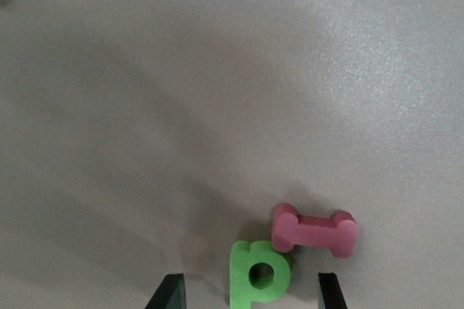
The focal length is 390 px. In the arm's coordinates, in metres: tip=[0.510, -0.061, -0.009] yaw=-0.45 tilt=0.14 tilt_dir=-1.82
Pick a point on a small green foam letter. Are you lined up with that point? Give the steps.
Small green foam letter: pixel (258, 280)
Going straight down, the gripper lands at: (251, 291)
Offset right in the image: about 0.004 m
Offset up in the image: about 0.008 m
Image right, in the arm's axes = (cos(yaw), sin(yaw)) = (cos(-0.45), sin(-0.45)) = (0.900, -0.435)
Image up, in the arm's axes = (-sin(yaw), cos(yaw)) = (0.435, 0.900)
Move = offset right * image right + offset up * image up = 0.004 * (0.900, -0.435) + 0.008 * (0.435, 0.900) = (0.007, 0.005) m
New position = tip + move = (0.510, -0.061) + (0.007, 0.005) = (0.517, -0.056) m
Length of the move = sqrt(0.007^2 + 0.005^2) = 0.009 m
Lined up (within 0.02 m)? 0.009 < 0.02, so yes
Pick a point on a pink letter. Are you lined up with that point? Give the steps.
Pink letter: pixel (315, 229)
Going straight down, the gripper lands at: (251, 291)
Offset right in the image: about 0.025 m
Offset up in the image: about 0.032 m
Image right, in the arm's axes = (cos(yaw), sin(yaw)) = (cos(-0.45), sin(-0.45)) = (0.900, -0.435)
Image up, in the arm's axes = (-sin(yaw), cos(yaw)) = (0.435, 0.900)
Move = offset right * image right + offset up * image up = 0.025 * (0.900, -0.435) + 0.032 * (0.435, 0.900) = (0.036, 0.018) m
New position = tip + move = (0.510, -0.061) + (0.036, 0.018) = (0.546, -0.043) m
Length of the move = sqrt(0.036^2 + 0.018^2) = 0.040 m
Lined up (within 0.02 m)? 0.040 >= 0.02, so no
